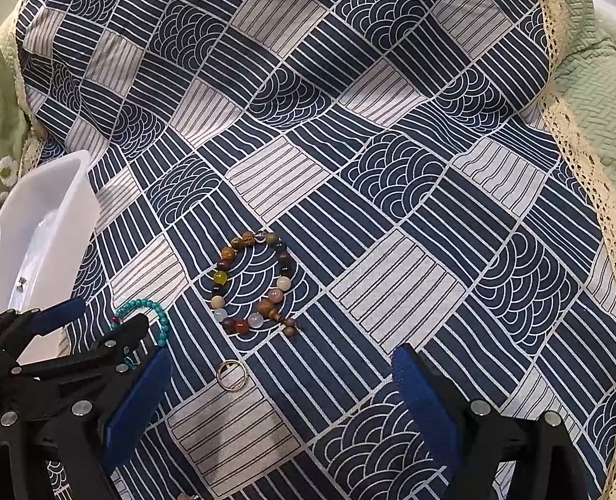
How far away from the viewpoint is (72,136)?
0.308 meters

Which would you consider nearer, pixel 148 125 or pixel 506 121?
pixel 506 121

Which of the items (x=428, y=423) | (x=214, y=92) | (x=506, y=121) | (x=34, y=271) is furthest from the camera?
(x=214, y=92)

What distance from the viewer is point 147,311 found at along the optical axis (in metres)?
0.214

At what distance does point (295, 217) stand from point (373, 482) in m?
0.202

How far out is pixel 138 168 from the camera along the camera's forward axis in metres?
0.307

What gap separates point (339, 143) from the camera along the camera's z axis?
0.267 meters

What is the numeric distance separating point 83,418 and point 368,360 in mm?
161

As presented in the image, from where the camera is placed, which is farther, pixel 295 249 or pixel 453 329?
pixel 295 249

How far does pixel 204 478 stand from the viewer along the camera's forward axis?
0.484 ft

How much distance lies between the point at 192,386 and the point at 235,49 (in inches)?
12.72

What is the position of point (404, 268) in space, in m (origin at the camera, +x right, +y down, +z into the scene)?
(0.069, 0.012, 0.203)

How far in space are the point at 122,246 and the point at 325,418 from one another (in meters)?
0.243

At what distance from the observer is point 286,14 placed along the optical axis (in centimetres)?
22.6

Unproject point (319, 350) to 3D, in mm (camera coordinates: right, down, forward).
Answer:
(8, 65, 184)

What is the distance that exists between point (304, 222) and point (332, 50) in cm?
18.0

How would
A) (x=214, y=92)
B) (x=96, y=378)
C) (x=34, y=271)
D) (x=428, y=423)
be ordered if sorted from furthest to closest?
(x=214, y=92) → (x=34, y=271) → (x=96, y=378) → (x=428, y=423)

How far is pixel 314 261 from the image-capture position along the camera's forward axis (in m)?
0.216

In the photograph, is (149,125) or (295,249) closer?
(295,249)

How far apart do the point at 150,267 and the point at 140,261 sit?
0.016 meters

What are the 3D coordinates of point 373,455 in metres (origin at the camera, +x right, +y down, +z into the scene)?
(0.044, 0.124, 0.146)

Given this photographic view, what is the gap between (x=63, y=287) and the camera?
21.9cm

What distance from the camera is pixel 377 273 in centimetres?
20.4
